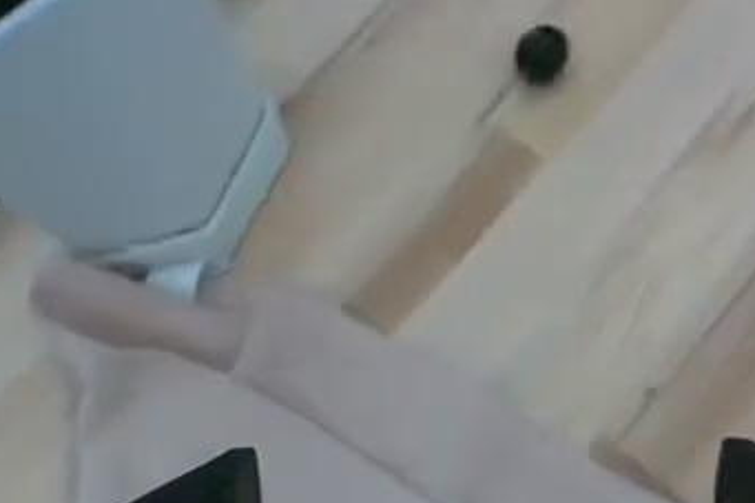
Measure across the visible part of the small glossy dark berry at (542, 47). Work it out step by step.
True size: about 2.5 cm
Edge pixels: (542, 25), (542, 85)
Apparent size = 85 - 25 = 60 px
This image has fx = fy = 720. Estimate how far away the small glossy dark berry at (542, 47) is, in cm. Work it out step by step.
Distance = focal length * true size / apparent size = 720 * 2.5 / 60 = 30.0 cm
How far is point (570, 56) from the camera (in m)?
0.334
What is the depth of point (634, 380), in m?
0.276
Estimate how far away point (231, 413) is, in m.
0.294
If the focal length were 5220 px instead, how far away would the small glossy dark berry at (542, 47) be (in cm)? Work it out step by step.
Distance = focal length * true size / apparent size = 5220 * 2.5 / 60 = 217.5 cm
